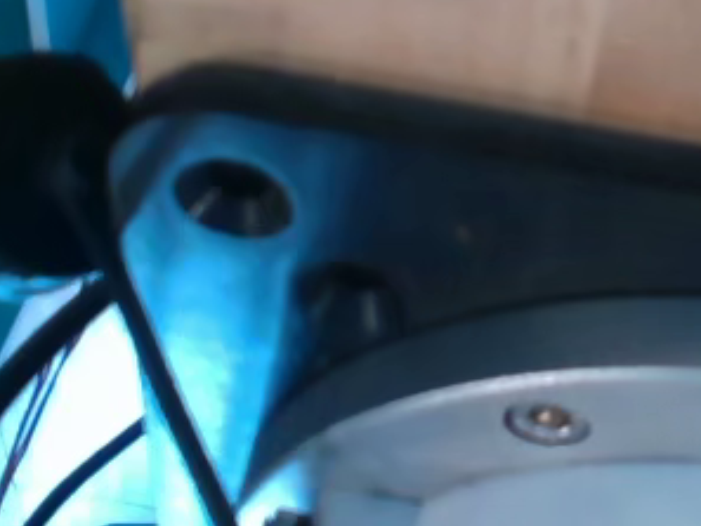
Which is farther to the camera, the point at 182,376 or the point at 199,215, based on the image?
the point at 182,376

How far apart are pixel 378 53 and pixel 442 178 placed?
13 millimetres

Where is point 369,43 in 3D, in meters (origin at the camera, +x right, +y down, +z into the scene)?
(0.002, -0.020, 0.131)

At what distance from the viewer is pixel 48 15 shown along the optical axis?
2.768 feet

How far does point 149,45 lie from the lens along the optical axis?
5.41 inches

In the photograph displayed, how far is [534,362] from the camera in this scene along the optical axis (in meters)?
0.141

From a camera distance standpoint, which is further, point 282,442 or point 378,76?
point 282,442

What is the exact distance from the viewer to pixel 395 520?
160 mm

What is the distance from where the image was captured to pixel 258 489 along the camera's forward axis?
0.549 ft

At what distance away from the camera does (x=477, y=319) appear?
0.148m

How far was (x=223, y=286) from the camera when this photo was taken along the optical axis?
154 millimetres

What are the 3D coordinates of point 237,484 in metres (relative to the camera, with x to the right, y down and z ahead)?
(-0.014, 0.028, 0.184)

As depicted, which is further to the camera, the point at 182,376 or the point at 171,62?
the point at 182,376

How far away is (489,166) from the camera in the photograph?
0.432 feet

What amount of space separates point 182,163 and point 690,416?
0.055 meters

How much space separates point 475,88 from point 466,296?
25 millimetres

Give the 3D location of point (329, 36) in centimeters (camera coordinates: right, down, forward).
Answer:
(-0.2, -2.1, 13.1)

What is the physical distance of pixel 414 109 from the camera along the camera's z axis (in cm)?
13.4

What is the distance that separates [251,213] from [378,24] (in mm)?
26

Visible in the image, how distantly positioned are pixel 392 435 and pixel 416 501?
0.040 ft
